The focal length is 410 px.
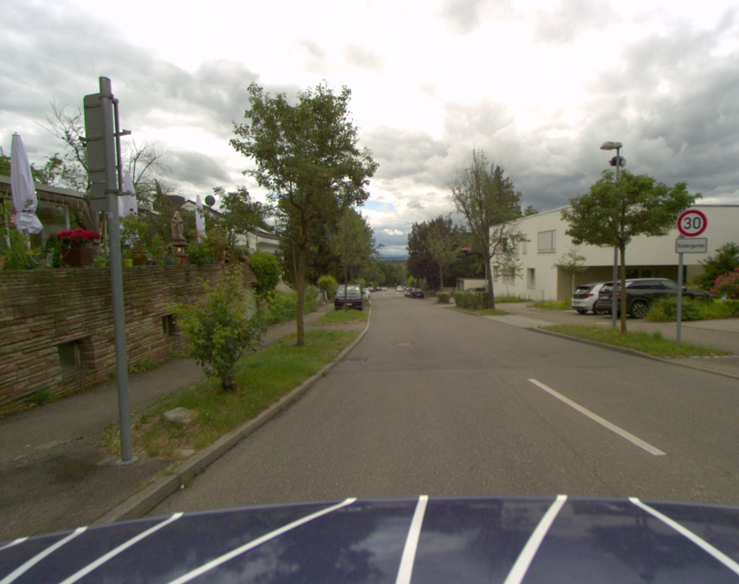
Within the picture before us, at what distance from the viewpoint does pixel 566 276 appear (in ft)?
106

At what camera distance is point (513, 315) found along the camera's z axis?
20600 mm

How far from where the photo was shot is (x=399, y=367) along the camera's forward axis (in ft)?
28.0

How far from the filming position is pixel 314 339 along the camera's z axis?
12012 millimetres

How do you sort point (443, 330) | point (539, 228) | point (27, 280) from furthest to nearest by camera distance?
point (539, 228), point (443, 330), point (27, 280)

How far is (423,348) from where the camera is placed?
10965 mm

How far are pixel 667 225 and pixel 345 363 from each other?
8.13 meters

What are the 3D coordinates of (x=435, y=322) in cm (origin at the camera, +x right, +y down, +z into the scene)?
(307, 138, 1811)

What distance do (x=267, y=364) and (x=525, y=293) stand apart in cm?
3665

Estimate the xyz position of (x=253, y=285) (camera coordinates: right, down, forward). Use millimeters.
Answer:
(-4567, -259, 17661)

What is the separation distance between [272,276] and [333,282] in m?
25.7

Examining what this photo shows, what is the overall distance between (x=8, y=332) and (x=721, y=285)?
1958cm

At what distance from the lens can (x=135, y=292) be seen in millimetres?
8936

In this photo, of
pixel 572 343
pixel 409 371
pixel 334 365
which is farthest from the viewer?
pixel 572 343

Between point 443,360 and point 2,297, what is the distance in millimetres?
7179

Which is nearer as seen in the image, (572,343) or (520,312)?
(572,343)

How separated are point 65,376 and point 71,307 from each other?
44.1 inches

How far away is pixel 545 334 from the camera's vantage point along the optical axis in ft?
40.9

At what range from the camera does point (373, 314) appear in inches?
1003

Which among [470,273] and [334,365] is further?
[470,273]

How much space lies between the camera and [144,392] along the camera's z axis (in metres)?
7.45

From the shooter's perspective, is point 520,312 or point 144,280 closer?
point 144,280

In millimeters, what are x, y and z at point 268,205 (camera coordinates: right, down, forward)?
(-2322, -2080, 10304)
